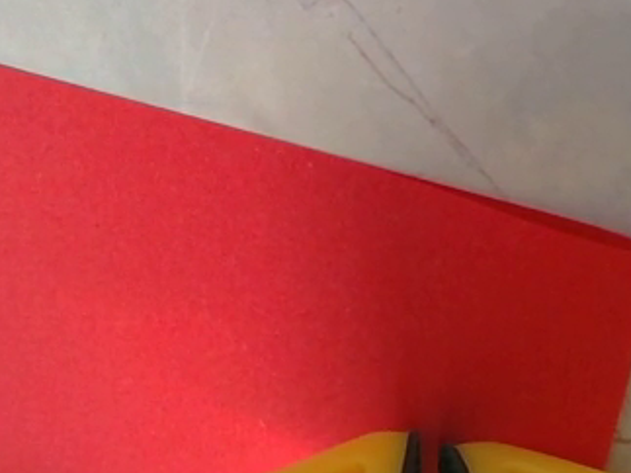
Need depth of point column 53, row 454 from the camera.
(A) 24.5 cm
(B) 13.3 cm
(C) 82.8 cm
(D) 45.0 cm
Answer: B
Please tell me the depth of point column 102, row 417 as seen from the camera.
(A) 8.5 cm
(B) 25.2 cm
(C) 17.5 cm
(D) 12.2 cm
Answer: D
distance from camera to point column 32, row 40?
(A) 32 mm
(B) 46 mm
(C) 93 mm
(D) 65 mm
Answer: C
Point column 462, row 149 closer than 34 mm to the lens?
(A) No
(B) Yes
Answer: A
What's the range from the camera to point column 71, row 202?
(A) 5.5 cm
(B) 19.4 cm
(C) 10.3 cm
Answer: C
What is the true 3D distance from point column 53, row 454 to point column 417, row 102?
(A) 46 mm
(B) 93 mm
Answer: B
